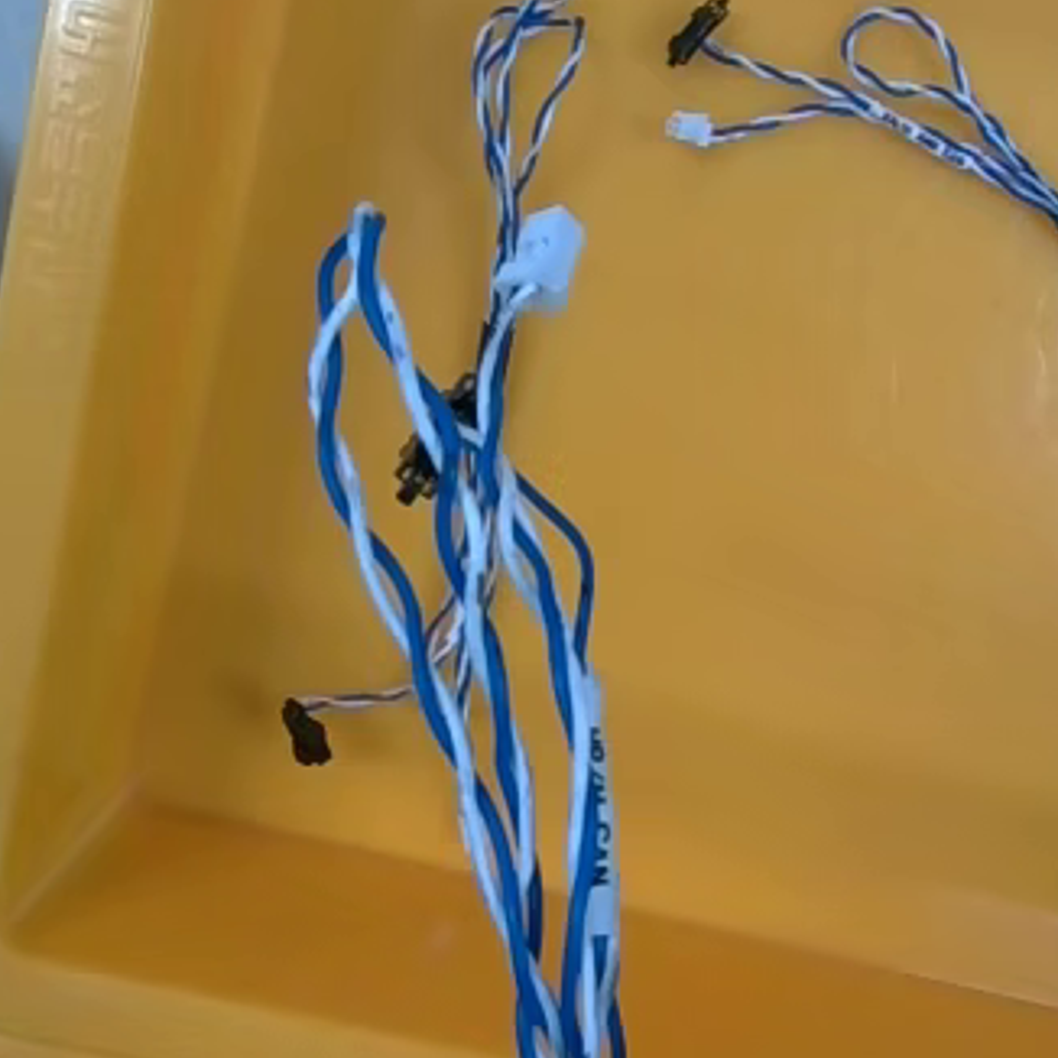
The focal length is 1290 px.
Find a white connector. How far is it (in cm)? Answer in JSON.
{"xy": [546, 254], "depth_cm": 24.7}
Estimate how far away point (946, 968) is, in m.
0.303
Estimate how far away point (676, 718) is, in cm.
28.1
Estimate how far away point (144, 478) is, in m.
0.247
